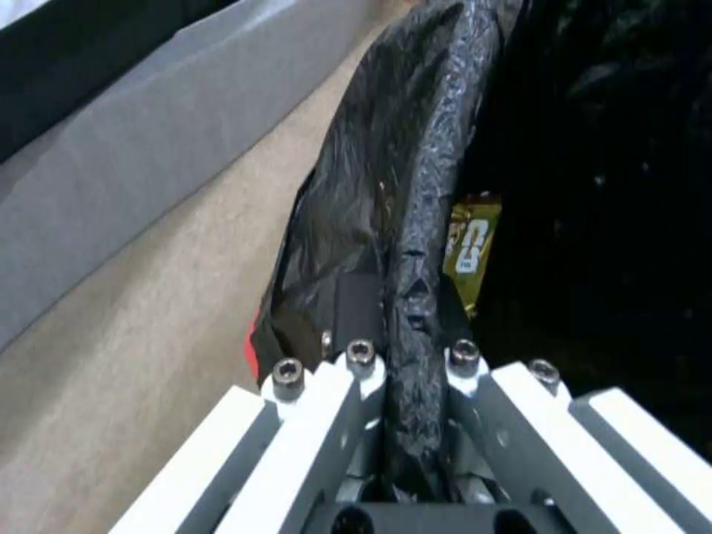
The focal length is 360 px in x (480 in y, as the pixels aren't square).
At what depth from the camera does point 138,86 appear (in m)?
0.452

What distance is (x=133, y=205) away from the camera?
51.8cm

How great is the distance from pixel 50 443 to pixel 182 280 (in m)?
0.204

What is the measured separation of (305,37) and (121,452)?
1.890 feet

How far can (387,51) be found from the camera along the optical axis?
0.144 m

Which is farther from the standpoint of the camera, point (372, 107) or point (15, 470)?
point (15, 470)

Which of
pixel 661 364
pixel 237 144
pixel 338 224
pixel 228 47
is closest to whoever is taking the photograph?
pixel 338 224

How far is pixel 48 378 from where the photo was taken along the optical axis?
0.439 meters

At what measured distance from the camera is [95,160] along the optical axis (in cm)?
44.6

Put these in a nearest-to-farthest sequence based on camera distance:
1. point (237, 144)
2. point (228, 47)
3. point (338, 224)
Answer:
point (338, 224), point (228, 47), point (237, 144)

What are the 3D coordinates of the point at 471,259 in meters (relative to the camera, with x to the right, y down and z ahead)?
(0.076, -0.003, 0.241)

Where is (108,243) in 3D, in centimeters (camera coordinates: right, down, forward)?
(-35.5, -2.5, 51.2)

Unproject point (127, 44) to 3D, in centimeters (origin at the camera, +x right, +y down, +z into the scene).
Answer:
(-27.7, -20.1, 43.2)

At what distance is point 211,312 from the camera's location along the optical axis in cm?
50.8

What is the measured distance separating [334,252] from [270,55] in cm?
55.8

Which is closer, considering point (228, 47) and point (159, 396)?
point (159, 396)

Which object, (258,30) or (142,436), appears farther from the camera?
(258,30)

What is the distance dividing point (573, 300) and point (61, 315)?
593 millimetres

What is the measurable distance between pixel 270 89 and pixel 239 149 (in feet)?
0.320

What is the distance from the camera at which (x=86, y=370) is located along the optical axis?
1.476 ft

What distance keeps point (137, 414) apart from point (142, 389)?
0.94 inches

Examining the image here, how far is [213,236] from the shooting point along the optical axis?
0.570 meters

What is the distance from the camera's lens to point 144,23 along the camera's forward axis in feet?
1.442
